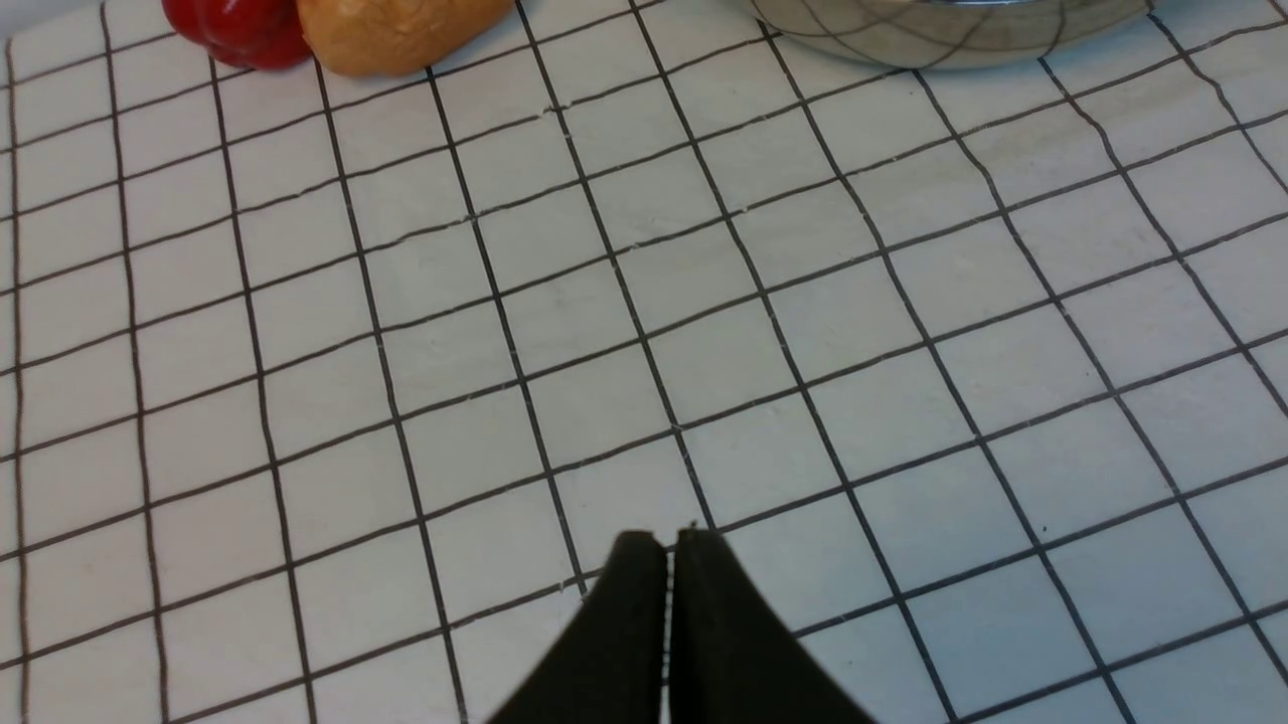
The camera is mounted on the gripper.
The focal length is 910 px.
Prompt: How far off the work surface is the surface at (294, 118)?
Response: 0.0 centimetres

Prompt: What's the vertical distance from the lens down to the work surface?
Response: 29.9 centimetres

